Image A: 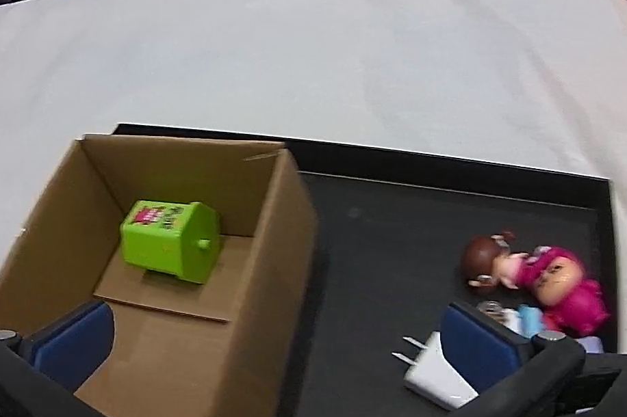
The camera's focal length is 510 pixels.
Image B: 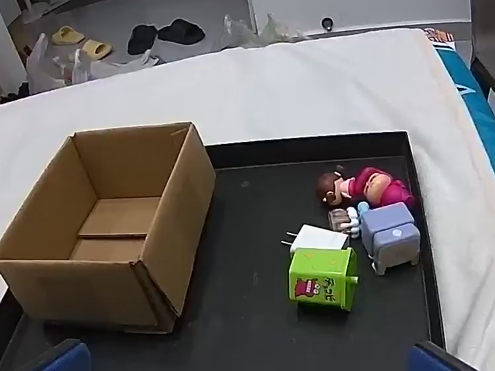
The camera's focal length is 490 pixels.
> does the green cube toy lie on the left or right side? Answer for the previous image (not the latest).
left
